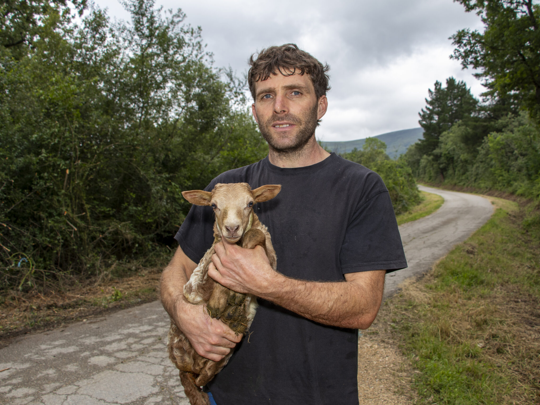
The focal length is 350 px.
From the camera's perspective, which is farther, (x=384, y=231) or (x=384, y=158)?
(x=384, y=158)

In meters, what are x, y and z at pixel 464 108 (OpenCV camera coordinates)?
(28.75, -13.85, 50.70)

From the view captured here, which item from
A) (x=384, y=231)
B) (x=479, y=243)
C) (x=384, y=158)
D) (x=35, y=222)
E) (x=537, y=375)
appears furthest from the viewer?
(x=384, y=158)

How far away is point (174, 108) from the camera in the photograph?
11.4m

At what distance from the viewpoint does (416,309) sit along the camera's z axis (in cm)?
701

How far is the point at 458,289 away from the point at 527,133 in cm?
2483

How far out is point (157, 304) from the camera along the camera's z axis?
7.53 meters

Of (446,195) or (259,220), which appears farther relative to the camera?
(446,195)

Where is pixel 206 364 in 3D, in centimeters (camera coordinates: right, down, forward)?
(-38, 96, 206)

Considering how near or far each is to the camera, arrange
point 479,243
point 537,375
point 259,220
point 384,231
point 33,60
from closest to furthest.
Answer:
point 384,231 < point 259,220 < point 537,375 < point 33,60 < point 479,243

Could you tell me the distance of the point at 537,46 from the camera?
13.6m

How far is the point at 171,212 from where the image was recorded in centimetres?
1069

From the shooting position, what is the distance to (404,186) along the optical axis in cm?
2816

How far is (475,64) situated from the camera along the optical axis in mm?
16148

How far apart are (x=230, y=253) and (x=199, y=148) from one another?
35.8ft

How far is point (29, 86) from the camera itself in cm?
849

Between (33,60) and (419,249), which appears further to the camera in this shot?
(419,249)

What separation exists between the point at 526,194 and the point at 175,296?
32.6 metres

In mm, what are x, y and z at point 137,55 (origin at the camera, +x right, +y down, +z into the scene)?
(-3954, -4384, 10369)

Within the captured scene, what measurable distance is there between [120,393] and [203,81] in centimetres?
984

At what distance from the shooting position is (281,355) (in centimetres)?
195

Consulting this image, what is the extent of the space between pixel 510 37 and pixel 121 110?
49.2ft

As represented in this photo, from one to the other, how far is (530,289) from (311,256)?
8.98 meters
